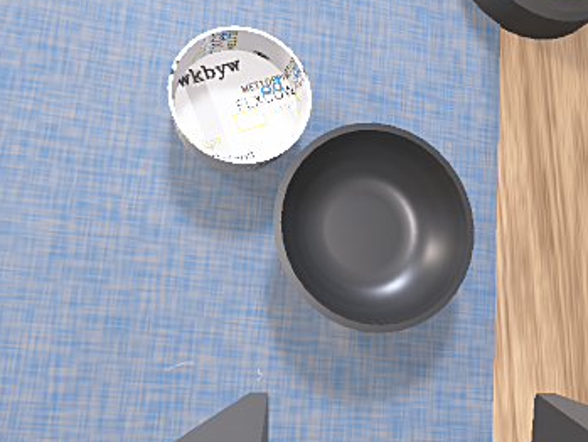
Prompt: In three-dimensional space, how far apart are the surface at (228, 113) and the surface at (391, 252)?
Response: 9 centimeters

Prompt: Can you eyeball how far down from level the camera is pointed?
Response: 75°

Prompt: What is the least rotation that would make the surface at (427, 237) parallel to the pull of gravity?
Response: 51°

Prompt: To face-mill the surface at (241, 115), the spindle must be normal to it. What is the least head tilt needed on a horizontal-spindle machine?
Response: 90°

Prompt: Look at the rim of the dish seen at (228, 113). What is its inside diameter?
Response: 5 centimeters

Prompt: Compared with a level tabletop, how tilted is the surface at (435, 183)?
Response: 55°

